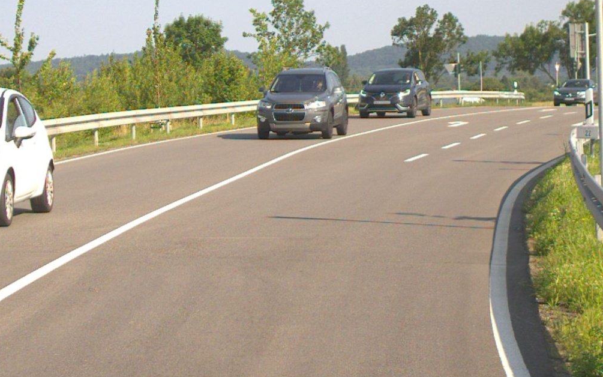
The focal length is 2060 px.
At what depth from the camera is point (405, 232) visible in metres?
20.5

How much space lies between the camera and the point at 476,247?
62.0 feet

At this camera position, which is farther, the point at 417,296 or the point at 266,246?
the point at 266,246

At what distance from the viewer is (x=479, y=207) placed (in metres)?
24.3

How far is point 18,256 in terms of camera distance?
56.7 feet

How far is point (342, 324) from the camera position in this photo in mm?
13001

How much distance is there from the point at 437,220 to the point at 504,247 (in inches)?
133

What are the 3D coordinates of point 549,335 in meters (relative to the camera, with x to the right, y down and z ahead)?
(1.51, 0.89, 12.64)

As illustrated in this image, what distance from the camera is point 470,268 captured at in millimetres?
16910

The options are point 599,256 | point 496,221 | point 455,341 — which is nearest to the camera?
point 455,341

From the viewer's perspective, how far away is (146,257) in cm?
1748

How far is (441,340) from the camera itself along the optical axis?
486 inches

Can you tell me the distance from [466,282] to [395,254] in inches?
92.7

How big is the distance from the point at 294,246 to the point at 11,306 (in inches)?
208

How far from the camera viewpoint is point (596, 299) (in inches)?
558

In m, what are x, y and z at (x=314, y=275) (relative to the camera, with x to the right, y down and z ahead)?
(0.10, 0.68, 16.13)

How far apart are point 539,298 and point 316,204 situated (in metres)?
10.1

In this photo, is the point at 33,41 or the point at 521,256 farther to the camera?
the point at 33,41

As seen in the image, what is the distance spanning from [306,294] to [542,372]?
12.7ft

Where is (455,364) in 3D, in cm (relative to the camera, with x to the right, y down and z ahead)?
(84, 95, 1131)

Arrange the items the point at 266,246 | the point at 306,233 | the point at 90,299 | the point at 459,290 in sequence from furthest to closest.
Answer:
the point at 306,233, the point at 266,246, the point at 459,290, the point at 90,299

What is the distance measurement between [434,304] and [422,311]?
486mm
